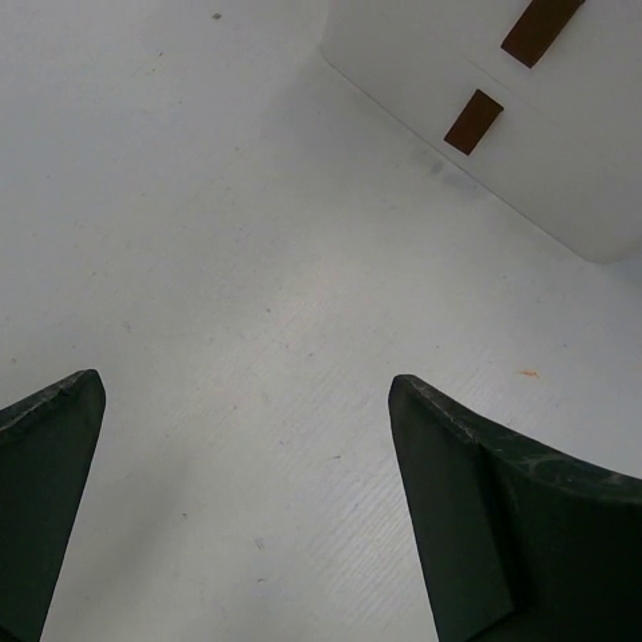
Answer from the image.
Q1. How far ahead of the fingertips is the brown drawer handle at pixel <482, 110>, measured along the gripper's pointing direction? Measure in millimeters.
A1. ~224 mm

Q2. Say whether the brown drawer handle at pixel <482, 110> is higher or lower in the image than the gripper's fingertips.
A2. Higher

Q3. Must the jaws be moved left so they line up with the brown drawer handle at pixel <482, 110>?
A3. No

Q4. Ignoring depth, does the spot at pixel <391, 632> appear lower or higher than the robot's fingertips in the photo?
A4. Lower

